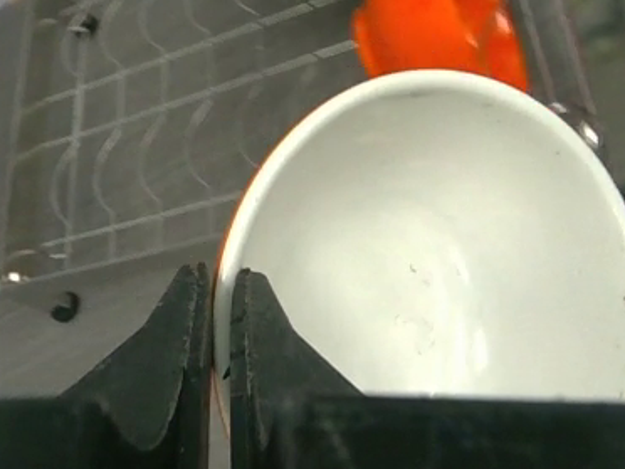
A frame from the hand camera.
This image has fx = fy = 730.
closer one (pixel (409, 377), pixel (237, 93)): pixel (409, 377)
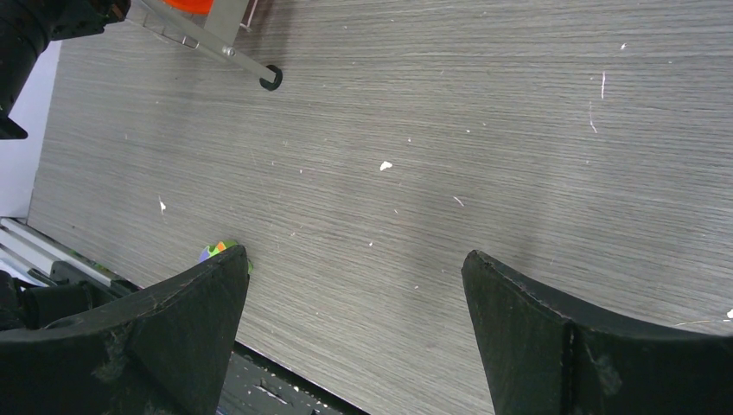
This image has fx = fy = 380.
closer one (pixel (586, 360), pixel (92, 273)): pixel (586, 360)
